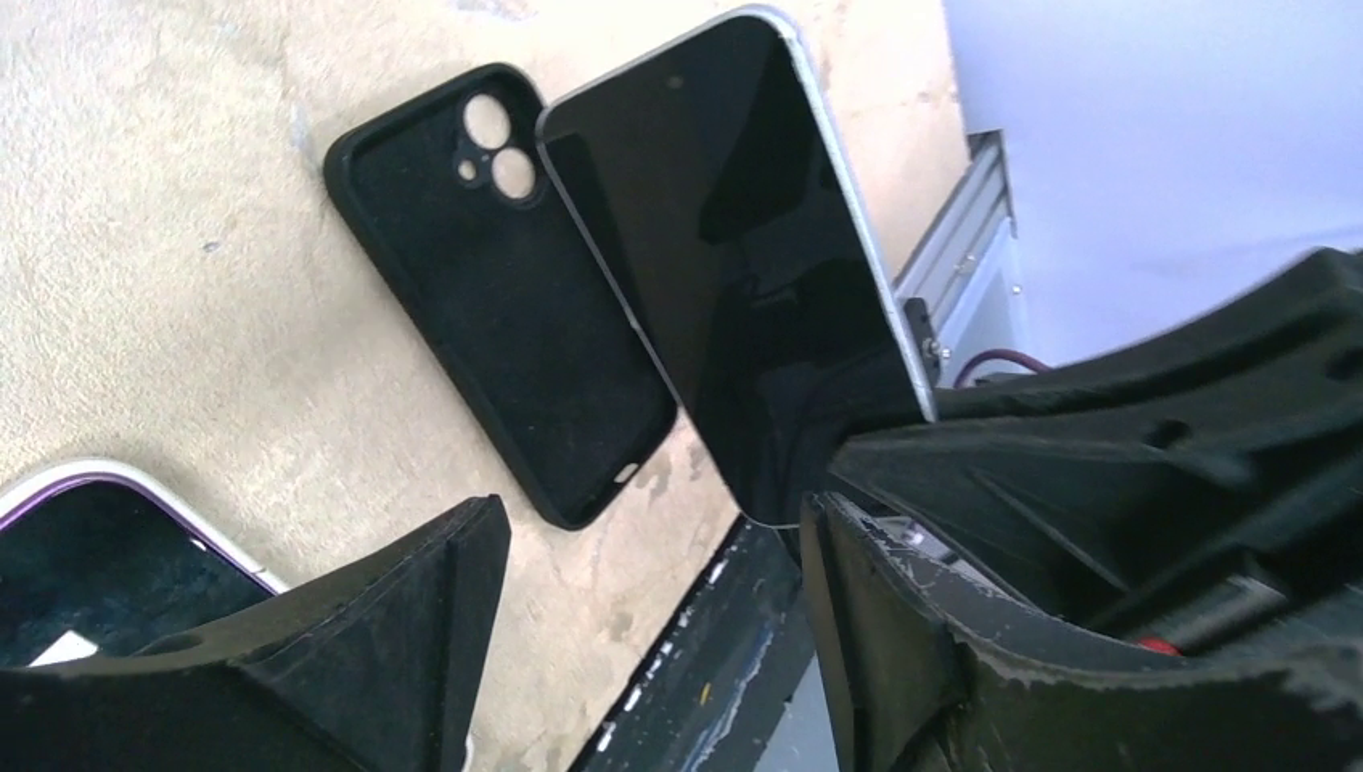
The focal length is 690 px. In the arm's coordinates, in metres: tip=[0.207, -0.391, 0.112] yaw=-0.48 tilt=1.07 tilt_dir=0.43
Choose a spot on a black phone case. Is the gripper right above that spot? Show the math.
Black phone case: pixel (484, 261)
Spot straight below the gripper: (422, 456)
Gap right in the picture ≈ 0.019 m
Gap up in the picture ≈ 0.061 m
Picture right, in the arm's axes = (cos(yaw), sin(yaw)) = (cos(-0.48), sin(-0.48)) = (0.887, -0.462)
Picture up, in the arm's axes = (-sin(yaw), cos(yaw)) = (0.462, 0.887)
Move = gap right · picture right + gap up · picture up = 0.019 · (0.887, -0.462) + 0.061 · (0.462, 0.887) = (0.045, 0.045) m
New position = tip + move = (0.207, -0.391) + (0.045, 0.045) = (0.252, -0.346) m
Length of the move = √(0.045² + 0.045²) = 0.064 m
Lined up (within 0.02 m)? 0.064 ≥ 0.02, so no
